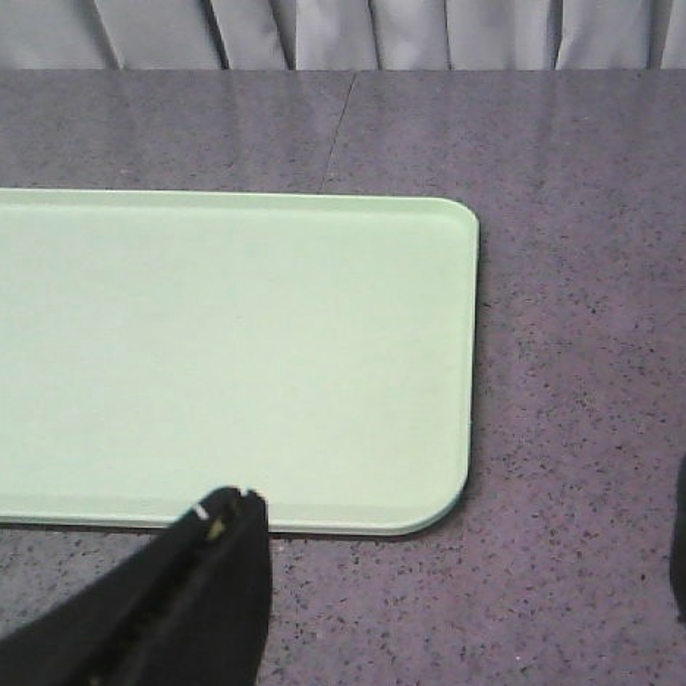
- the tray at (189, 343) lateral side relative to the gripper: Left.
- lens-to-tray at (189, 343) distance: 40.4 centimeters.
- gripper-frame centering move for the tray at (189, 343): Left: 15.1 centimeters and down: 7.6 centimeters.
